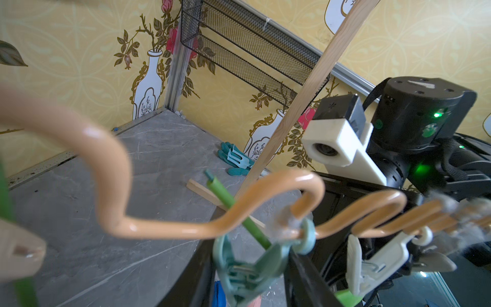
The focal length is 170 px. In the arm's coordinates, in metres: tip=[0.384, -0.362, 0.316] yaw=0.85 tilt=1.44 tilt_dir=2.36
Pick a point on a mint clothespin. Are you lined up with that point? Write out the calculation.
Mint clothespin: pixel (252, 266)
Spot straight below the gripper: (246, 245)
Gap right in the image ≈ 0.004 m
Gap up in the image ≈ -0.009 m
Image right, in the arm's axes = (cos(yaw), sin(yaw)) = (cos(0.85), sin(0.85)) = (0.660, 0.751)
Image up, in the arm's axes = (-sin(yaw), cos(yaw)) = (-0.751, 0.660)
Move = gap right × image right + gap up × image up = 0.004 × (0.660, 0.751) + (-0.009) × (-0.751, 0.660) = (0.009, -0.003) m
Goal = tip + move = (0.384, -0.362) + (0.009, -0.003) = (0.393, -0.365) m
Distance to move = √(0.009² + (-0.003)²) = 0.009 m
Lined up (within 0.02 m)? 0.009 < 0.02, so yes
